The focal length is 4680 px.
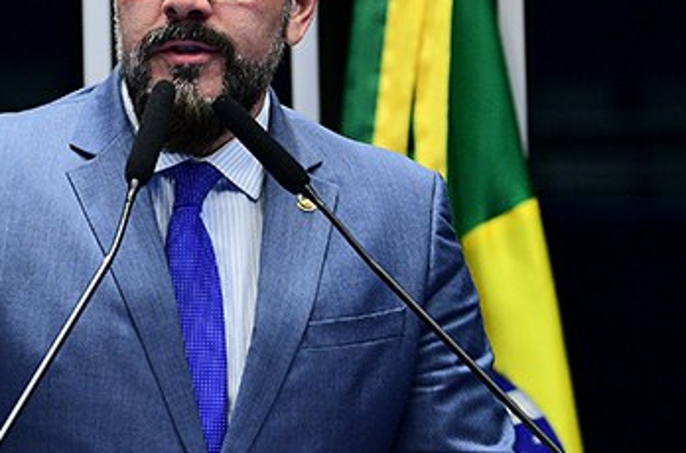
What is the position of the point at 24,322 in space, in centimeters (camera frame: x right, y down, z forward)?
(-35, 10, 509)

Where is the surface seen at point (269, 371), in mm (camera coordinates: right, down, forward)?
(-80, 157, 5081)

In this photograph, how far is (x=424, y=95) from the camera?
880 cm

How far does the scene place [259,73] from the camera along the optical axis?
5.27 meters

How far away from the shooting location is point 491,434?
17.6 feet

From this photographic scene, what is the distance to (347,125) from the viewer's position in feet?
28.9

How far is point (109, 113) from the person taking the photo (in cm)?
541

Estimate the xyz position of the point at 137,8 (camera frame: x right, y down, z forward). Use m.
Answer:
(-0.23, -0.24, 5.17)

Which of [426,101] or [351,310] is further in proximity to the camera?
[426,101]

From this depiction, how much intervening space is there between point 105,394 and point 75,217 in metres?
0.24

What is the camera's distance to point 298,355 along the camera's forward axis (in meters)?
5.14

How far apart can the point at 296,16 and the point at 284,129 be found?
201mm

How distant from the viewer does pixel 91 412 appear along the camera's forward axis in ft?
16.6

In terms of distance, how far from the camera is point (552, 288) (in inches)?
347

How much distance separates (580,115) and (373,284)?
13.4 feet

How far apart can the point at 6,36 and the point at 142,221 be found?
14.3 feet

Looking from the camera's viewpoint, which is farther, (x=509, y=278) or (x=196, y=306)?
(x=509, y=278)

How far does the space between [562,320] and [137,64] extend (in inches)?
166

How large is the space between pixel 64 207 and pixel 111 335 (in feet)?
0.69

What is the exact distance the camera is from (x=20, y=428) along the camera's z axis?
513 centimetres

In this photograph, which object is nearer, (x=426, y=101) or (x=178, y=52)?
(x=178, y=52)
